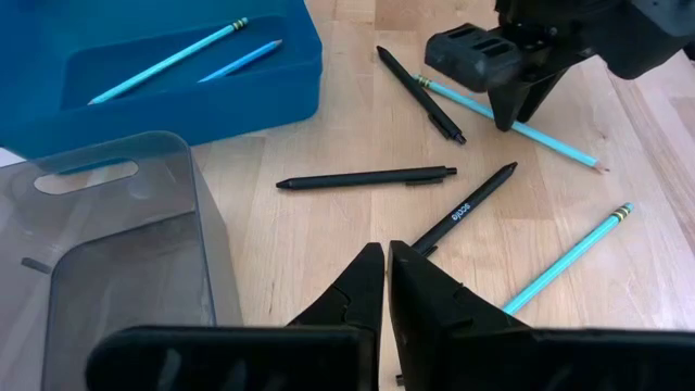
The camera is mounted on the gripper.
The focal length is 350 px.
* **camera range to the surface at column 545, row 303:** 236 millimeters.
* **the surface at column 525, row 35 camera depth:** 240 millimeters.
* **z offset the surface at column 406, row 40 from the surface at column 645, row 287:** 137 millimeters.
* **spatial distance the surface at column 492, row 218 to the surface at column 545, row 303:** 69 millimeters.
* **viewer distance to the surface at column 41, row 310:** 234 millimeters.
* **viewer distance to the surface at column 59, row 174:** 232 millimeters.
